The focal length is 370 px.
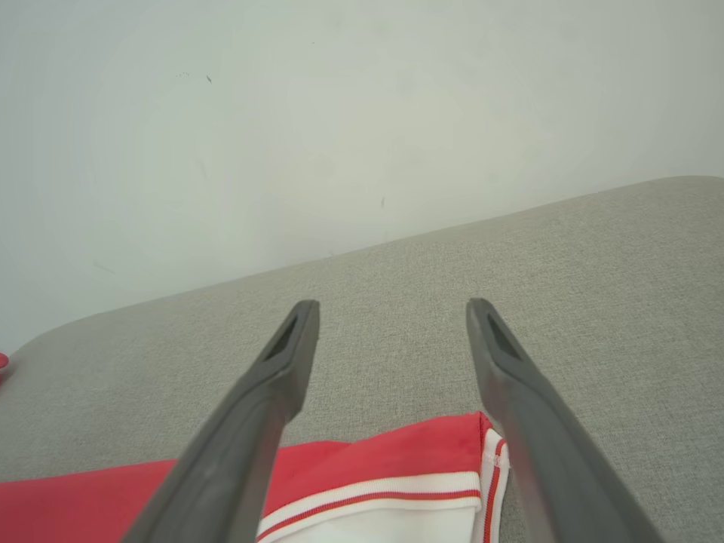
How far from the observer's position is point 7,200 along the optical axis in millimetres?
700

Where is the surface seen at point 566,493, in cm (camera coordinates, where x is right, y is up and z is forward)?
(3.4, -3.7, 5.8)

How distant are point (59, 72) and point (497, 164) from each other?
65.7 cm

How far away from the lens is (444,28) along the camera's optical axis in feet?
1.515

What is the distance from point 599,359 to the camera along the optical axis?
22.5 cm

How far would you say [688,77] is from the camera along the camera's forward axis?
0.441 metres

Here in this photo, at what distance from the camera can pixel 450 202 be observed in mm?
589

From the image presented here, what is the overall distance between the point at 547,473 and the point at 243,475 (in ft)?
0.173

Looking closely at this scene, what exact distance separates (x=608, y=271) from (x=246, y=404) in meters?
0.311

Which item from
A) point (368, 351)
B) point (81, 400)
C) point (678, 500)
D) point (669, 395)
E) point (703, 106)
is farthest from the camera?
point (703, 106)

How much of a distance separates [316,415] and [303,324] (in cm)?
19.0

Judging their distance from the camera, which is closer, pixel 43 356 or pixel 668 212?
pixel 668 212

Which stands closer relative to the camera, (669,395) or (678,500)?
(678,500)

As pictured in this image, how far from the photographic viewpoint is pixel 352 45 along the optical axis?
48.9cm

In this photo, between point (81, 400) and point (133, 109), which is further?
point (133, 109)

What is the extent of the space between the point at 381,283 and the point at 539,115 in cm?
35.0

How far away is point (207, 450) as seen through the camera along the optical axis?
6.7 centimetres

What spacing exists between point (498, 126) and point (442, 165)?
98mm

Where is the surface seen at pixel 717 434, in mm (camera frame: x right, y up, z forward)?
(184, -86, 168)

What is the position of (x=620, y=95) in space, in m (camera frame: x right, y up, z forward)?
(0.355, 0.244, 0.467)

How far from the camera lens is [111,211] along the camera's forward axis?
2.236 ft

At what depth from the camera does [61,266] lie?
76.7 cm

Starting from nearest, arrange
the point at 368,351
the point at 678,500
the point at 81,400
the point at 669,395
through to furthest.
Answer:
the point at 678,500, the point at 669,395, the point at 368,351, the point at 81,400
